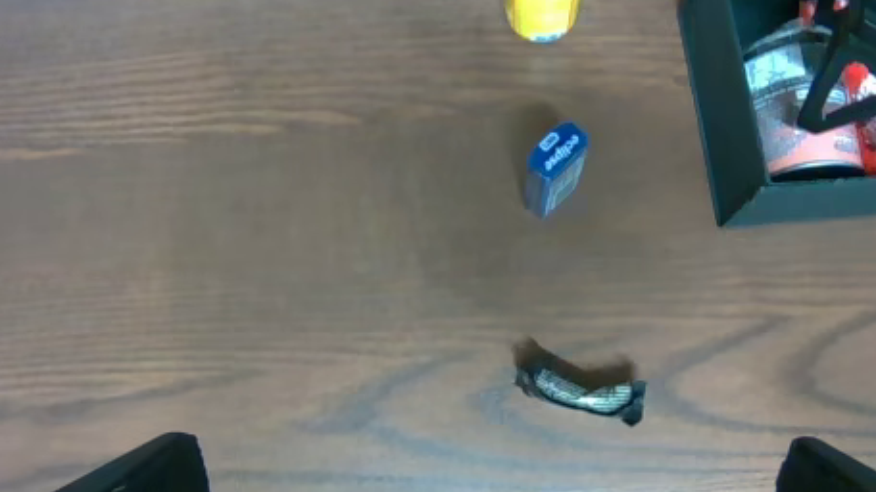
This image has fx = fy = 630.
Does moving the dark snack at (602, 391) to the image centre require decreasing its x-coordinate? yes
Should the gripper head left in the camera's view if it wants to get sideways closer to the dark snack? no
